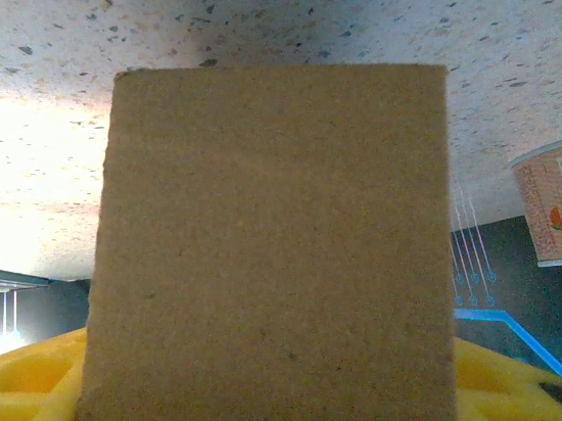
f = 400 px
[request] What's the image-vertical offset of the cardboard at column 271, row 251 from the gripper's line in the wrist camera? Round it.
[reply] 4 cm up
[request] How deep is the white lid relative to the fingertips, in the gripper's pointing direction? Round it.
[reply] 11 cm
[request] gripper has to go left to reach the white lid? Answer yes or no.
[reply] no
